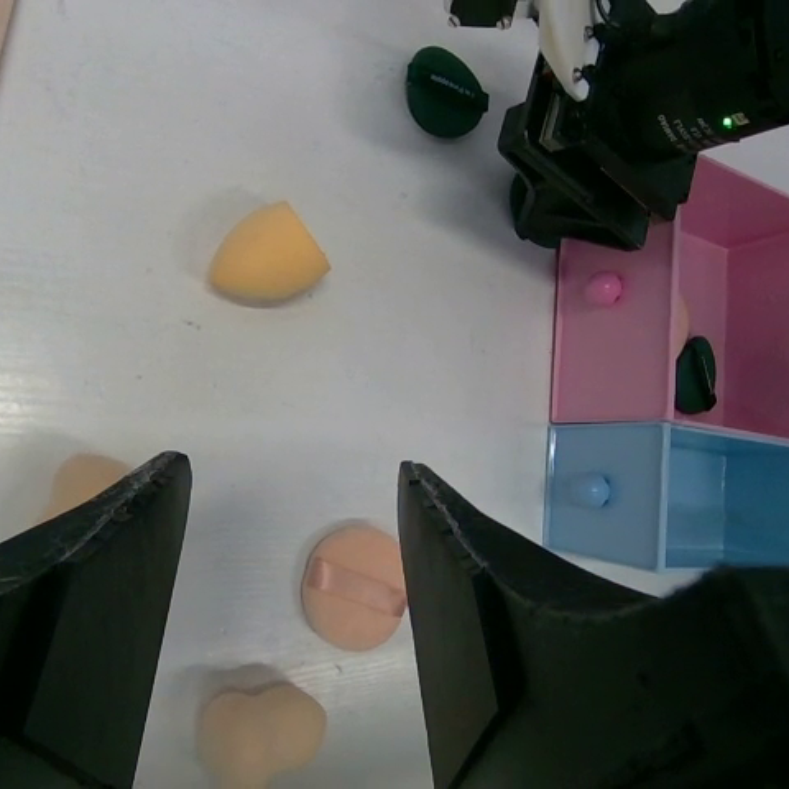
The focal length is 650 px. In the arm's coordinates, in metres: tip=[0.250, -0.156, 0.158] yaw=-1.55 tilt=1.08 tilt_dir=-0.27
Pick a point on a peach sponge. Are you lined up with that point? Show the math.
Peach sponge: pixel (262, 732)
Going straight down, the gripper lands at: (144, 476)
Gap right in the image: about 0.045 m
Gap up in the image: about -0.103 m
Image right, in the arm's axes = (cos(yaw), sin(yaw)) = (cos(-1.55), sin(-1.55)) = (0.021, -1.000)
Image up, in the arm's axes = (-sin(yaw), cos(yaw)) = (1.000, 0.021)
Move = gap right * image right + gap up * image up = 0.045 * (0.021, -1.000) + (-0.103) * (1.000, 0.021) = (-0.102, -0.047) m
New position = tip + move = (0.250, -0.156) + (-0.102, -0.047) = (0.148, -0.203) m
Distance to move = sqrt((-0.102)^2 + (-0.047)^2) = 0.112 m
Lined up (within 0.02 m)? 0.112 >= 0.02, so no
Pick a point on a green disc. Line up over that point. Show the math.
Green disc: pixel (694, 375)
Going straight down, the gripper lands at: (144, 476)
Gap right in the image: about 0.350 m
Gap up in the image: about 0.069 m
Image right, in the arm's axes = (cos(yaw), sin(yaw)) = (cos(-1.55), sin(-1.55)) = (0.021, -1.000)
Image up, in the arm's axes = (-sin(yaw), cos(yaw)) = (1.000, 0.021)
Move = gap right * image right + gap up * image up = 0.350 * (0.021, -1.000) + 0.069 * (1.000, 0.021) = (0.076, -0.349) m
New position = tip + move = (0.250, -0.156) + (0.076, -0.349) = (0.326, -0.505) m
Distance to move = sqrt(0.076^2 + (-0.349)^2) = 0.357 m
Lined up already (within 0.02 m)? 0.357 >= 0.02, so no
